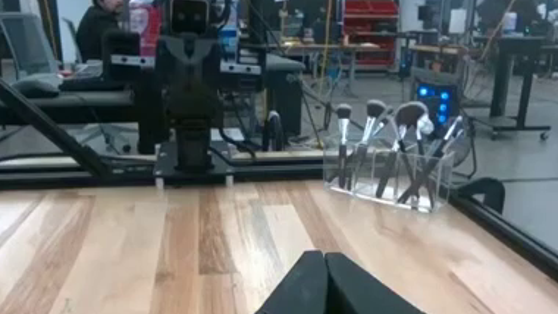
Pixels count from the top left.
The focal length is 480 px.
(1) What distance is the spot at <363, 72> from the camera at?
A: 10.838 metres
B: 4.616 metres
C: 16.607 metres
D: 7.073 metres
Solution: B
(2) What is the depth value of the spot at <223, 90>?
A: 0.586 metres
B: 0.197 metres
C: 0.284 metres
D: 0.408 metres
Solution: A
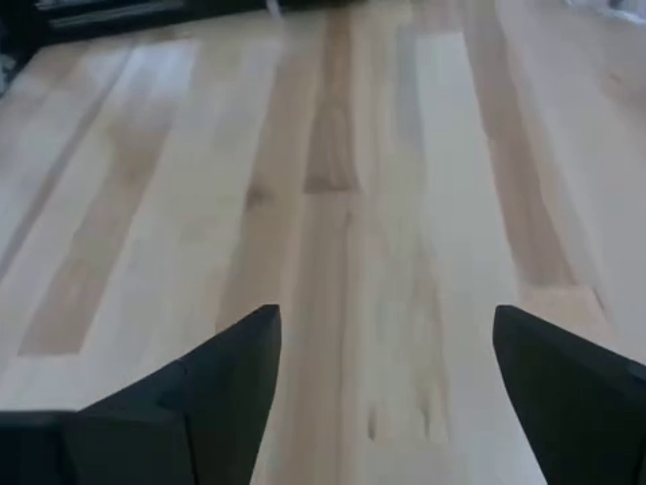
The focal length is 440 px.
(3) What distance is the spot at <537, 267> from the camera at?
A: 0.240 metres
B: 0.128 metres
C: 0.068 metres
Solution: A
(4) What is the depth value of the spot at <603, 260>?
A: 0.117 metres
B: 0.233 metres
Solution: B
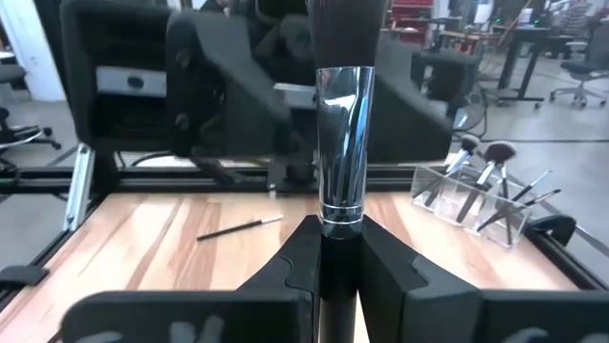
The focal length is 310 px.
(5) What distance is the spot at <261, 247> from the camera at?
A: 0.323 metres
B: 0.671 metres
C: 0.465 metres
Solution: C
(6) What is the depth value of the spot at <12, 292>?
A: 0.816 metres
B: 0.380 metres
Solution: B
